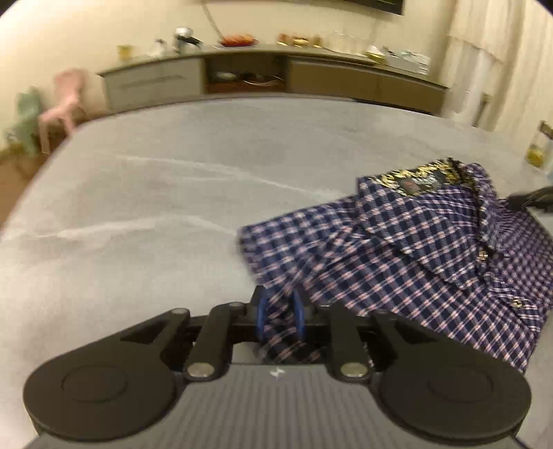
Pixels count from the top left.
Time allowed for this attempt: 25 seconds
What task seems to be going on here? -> A piece of dark patterned clothing or cloth seems to be getting folded or spread out on a table.
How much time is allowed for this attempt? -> 25 seconds
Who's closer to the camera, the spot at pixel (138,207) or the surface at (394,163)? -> the spot at pixel (138,207)
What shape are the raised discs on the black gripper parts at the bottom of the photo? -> The raised discs are round.
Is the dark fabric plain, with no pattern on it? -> No, it has small light marks.
